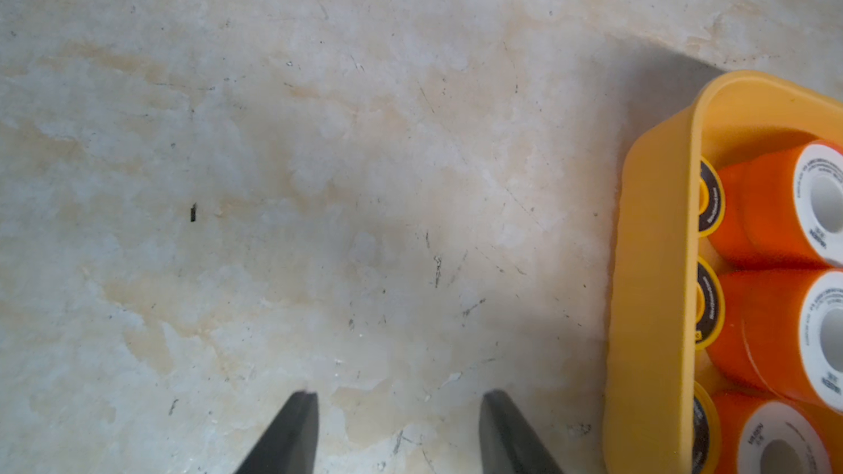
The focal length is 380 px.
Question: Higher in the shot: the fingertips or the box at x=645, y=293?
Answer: the box at x=645, y=293

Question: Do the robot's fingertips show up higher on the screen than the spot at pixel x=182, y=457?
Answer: yes

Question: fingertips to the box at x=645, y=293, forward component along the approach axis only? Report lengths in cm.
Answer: 9.5 cm

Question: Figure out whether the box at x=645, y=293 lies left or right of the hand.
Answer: right

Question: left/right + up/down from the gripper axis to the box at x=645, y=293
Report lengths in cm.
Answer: right: 12.6 cm and down: 4.7 cm

